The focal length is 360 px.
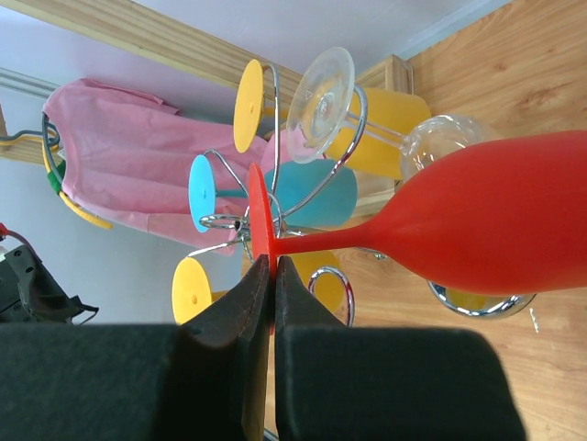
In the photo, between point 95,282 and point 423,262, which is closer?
point 423,262

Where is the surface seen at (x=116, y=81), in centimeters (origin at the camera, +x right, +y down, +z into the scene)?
(-38.7, -30.4, 78.7)

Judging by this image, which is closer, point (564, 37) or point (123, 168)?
point (564, 37)

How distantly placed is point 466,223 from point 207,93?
0.778 meters

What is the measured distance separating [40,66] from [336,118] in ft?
2.730

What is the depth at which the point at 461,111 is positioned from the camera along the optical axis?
0.504m

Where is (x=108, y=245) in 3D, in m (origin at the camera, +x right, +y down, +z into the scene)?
(-0.446, 0.068, 0.868)

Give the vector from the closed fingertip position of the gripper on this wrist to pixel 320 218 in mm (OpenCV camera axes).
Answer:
(39, -19, 241)

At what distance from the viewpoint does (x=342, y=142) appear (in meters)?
0.312

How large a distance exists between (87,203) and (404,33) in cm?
60.2

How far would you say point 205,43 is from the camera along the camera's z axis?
389 mm

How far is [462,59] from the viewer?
0.514m

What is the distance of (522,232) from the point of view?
122 mm

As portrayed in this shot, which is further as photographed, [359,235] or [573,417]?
[573,417]

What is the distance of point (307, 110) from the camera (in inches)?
8.70

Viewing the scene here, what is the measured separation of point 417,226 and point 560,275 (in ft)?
0.167

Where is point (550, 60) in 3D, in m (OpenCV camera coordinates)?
(0.308, -0.187, 0.418)

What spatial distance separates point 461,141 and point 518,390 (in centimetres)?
32.2

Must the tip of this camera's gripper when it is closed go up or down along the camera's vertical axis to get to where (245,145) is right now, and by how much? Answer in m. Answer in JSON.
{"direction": "up", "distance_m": 0.080}

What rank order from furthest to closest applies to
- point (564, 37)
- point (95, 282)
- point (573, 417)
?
point (95, 282)
point (564, 37)
point (573, 417)

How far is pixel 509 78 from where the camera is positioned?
0.455 metres

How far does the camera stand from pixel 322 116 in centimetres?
20.6

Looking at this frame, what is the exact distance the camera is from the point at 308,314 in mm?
85

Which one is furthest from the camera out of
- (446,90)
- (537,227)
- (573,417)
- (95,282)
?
(95,282)

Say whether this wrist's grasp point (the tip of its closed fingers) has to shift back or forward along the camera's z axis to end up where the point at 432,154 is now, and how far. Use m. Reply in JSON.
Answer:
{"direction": "forward", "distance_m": 0.095}

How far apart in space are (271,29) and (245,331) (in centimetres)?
62.1

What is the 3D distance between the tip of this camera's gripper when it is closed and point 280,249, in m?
0.011
